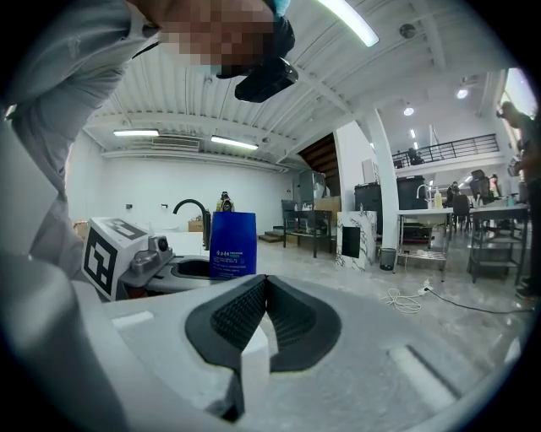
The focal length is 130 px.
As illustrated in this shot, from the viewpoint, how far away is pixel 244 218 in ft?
0.450

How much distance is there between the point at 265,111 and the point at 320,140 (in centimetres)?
163.0

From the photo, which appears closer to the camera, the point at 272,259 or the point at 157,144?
the point at 272,259

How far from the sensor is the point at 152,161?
2917 mm

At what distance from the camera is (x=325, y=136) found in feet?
9.114

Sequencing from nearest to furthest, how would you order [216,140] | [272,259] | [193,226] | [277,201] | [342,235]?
[342,235] < [272,259] < [216,140] < [193,226] < [277,201]

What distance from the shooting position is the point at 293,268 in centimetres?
168.6

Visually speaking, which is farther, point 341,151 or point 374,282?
point 341,151

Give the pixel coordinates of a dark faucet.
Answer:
[206, 226]

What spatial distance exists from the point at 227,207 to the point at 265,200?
1.695 m

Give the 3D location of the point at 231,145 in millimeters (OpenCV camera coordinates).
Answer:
(-1099, -2021, 3491)

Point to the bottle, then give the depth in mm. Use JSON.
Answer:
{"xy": [233, 244], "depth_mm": 131}

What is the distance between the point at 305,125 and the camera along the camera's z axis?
257.6 centimetres

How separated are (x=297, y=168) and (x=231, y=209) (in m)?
2.818

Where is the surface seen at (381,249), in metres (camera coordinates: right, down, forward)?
(1.562, 0.500, 1.388)

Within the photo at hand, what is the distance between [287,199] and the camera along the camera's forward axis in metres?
4.878

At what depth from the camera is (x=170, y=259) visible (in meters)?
0.157

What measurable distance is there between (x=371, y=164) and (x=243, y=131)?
10.450 ft

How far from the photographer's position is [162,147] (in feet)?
8.559
